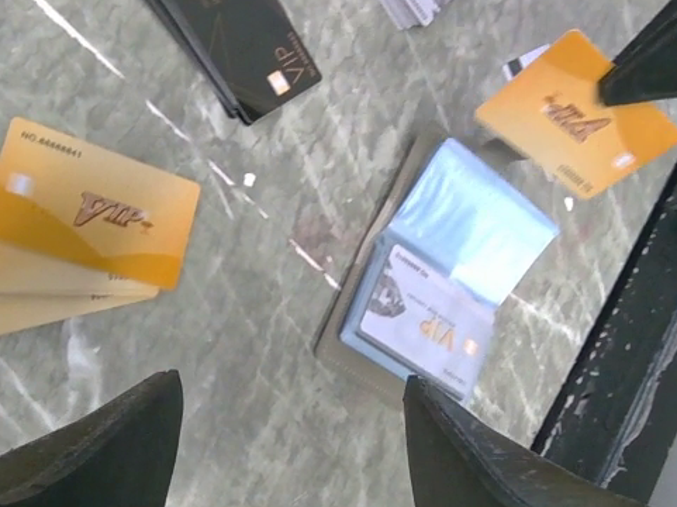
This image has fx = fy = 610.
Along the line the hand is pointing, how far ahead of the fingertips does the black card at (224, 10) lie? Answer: approx. 23.0 cm
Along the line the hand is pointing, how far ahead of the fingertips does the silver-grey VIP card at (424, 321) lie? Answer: approx. 13.6 cm
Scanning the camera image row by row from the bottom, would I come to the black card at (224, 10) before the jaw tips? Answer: no
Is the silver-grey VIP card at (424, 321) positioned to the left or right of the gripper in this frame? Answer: right
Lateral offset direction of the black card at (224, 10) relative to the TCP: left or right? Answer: left
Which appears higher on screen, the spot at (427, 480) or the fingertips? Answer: the fingertips
